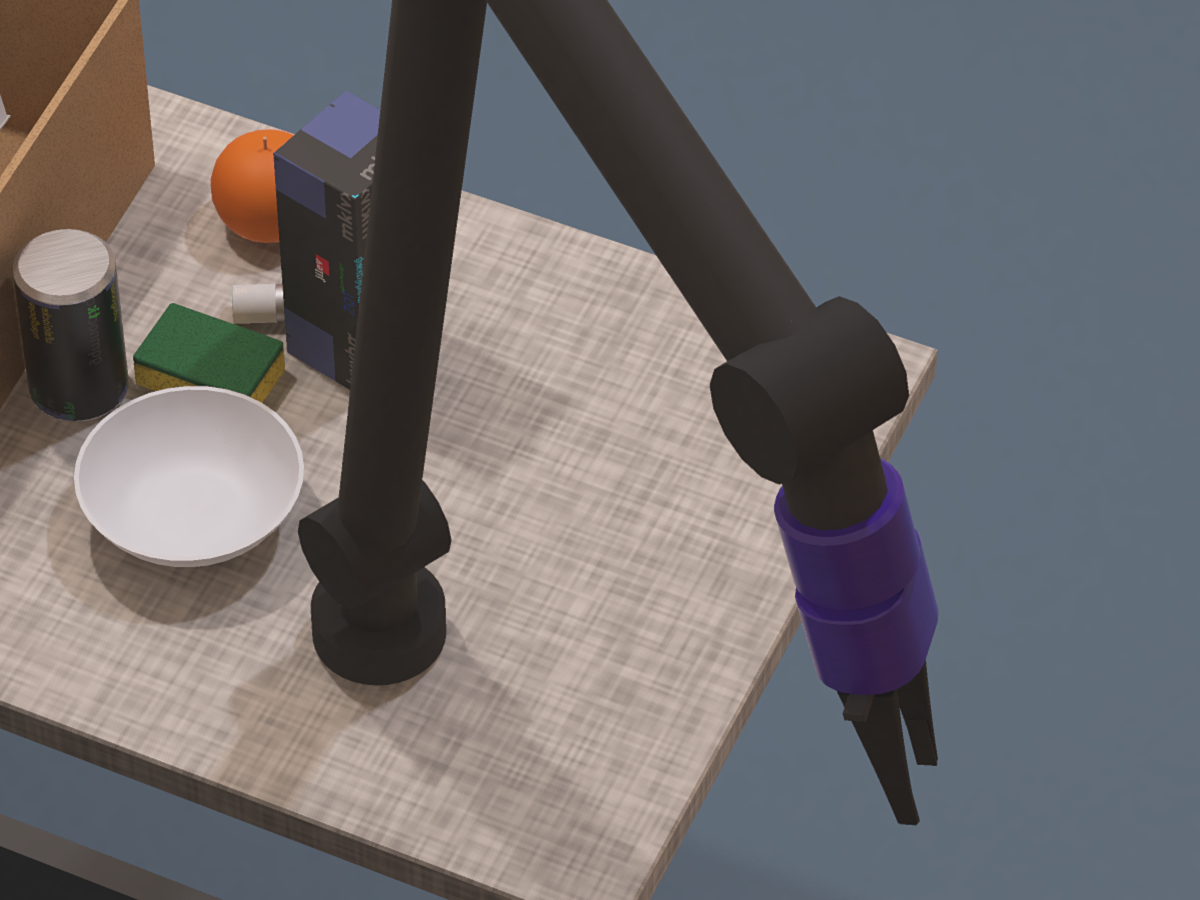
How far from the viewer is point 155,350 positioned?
295.0 centimetres

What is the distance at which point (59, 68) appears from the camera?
305.3cm

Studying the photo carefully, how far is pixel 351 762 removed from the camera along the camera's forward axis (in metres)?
2.766

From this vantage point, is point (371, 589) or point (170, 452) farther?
point (170, 452)

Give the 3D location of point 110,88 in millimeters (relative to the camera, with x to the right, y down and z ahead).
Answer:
(-326, -240, 2978)

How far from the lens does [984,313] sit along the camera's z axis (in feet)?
13.127

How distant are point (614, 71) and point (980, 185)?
1.968 meters

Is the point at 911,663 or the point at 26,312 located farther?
the point at 26,312

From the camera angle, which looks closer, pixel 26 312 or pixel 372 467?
pixel 372 467

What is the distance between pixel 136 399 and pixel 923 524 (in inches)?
43.54

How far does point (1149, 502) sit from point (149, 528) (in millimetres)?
1239

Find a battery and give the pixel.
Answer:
[257,303]

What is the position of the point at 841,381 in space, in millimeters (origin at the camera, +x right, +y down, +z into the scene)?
(113, -32, 2105)

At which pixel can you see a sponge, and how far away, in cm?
[207, 355], 294.8 cm

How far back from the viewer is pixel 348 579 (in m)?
2.728

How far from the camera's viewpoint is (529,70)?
4199mm

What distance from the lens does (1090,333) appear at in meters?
3.986

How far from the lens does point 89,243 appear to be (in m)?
2.884

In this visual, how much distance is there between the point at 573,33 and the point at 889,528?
285 mm
